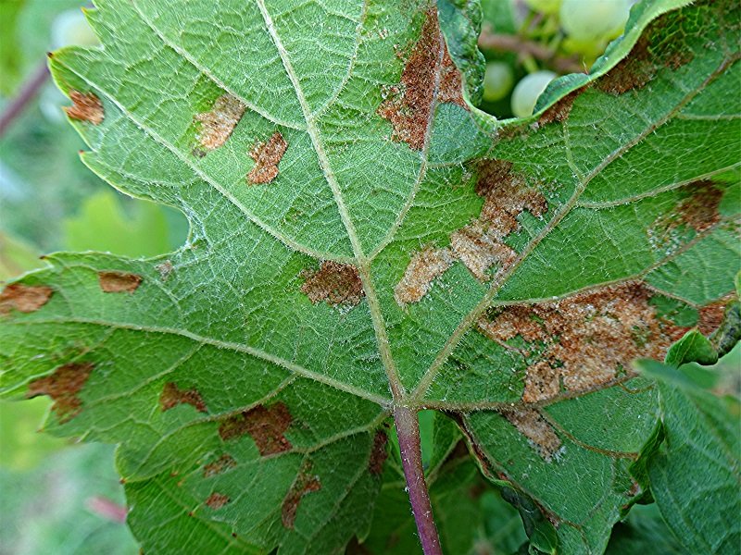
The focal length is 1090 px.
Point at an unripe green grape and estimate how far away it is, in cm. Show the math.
Position in the image: (530, 92)
Endpoints: (514, 114), (546, 71)
Size in the image = √((546 - 514)² + (114 - 71)²) = 54 px
Real size ≈ 1.0 cm
Depth = focal length × real size / size in the image = 1090 × 1.0 / 54 = 20.2 cm
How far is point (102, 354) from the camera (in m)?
0.173
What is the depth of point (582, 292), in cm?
17.0
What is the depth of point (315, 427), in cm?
18.1
